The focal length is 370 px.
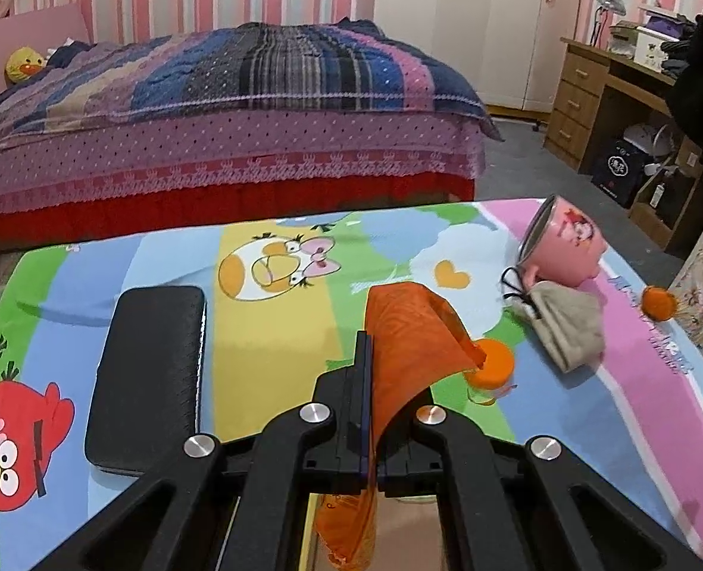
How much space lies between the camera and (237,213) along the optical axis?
1.025 meters

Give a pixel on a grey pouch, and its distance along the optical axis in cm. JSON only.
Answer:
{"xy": [564, 328], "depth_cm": 25.6}

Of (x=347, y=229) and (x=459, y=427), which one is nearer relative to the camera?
(x=459, y=427)

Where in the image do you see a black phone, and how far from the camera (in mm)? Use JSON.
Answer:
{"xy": [147, 372], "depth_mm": 222}

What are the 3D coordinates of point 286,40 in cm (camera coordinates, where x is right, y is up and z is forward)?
(-26.9, 94.7, 119.1)

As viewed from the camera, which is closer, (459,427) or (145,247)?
(459,427)

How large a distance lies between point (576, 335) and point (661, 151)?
1.819m

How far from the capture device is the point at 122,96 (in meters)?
0.775

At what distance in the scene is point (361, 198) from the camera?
1.061 m

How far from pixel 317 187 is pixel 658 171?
5.259 feet

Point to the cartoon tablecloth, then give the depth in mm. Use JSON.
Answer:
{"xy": [263, 325], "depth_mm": 277}

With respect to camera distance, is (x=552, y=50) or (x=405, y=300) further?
(x=552, y=50)

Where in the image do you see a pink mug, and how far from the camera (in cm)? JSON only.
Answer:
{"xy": [564, 242], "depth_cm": 27.9}

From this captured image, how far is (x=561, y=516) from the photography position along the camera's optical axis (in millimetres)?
47

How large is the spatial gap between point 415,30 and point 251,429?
237.9 cm

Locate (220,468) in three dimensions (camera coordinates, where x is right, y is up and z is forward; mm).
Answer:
(-28, -40, 69)

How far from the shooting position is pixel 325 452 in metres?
0.076

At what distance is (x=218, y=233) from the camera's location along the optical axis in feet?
1.126

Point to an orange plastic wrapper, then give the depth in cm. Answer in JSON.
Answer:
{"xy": [407, 344], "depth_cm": 10.5}

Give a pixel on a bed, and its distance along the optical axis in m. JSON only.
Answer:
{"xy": [205, 123], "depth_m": 0.838}

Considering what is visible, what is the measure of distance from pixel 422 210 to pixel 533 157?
6.040ft

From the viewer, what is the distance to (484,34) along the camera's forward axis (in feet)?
6.239

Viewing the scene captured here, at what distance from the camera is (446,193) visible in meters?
1.093
